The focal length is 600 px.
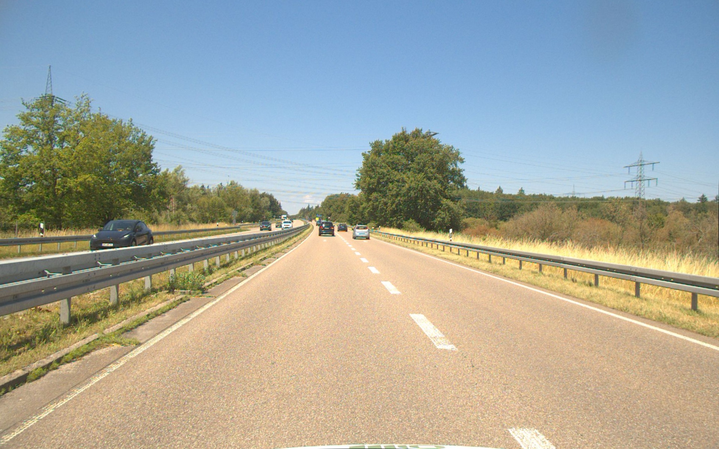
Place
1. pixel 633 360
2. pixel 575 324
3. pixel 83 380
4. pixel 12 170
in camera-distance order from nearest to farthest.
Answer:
pixel 83 380 → pixel 633 360 → pixel 575 324 → pixel 12 170

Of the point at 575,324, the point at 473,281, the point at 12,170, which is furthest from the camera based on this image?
the point at 12,170

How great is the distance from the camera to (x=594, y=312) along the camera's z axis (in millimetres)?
10848

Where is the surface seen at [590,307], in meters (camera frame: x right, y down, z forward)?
(4.35, 1.59, 11.66)

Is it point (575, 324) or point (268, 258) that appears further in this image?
point (268, 258)

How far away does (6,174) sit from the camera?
5052 cm

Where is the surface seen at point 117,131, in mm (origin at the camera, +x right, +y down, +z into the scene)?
(-27278, -9417, 66467)

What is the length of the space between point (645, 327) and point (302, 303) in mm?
5991

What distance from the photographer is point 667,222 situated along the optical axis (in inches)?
2269

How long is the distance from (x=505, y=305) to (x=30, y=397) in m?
8.53

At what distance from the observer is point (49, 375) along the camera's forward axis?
19.9 feet

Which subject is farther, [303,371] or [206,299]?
[206,299]

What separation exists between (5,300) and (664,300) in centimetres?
1116

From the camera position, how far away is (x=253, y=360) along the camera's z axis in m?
6.75

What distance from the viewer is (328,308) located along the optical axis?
11.1 meters

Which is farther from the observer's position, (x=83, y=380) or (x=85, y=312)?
(x=85, y=312)

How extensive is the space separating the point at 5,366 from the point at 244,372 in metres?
2.34

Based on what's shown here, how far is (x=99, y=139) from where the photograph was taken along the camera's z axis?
54111 mm

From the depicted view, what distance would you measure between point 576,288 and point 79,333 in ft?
35.8

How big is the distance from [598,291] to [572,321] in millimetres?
4009

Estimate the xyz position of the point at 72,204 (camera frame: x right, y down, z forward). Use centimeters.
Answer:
(-2631, -138, 5422)

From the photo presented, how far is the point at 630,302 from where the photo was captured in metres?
11.9

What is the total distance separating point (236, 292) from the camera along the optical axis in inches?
538
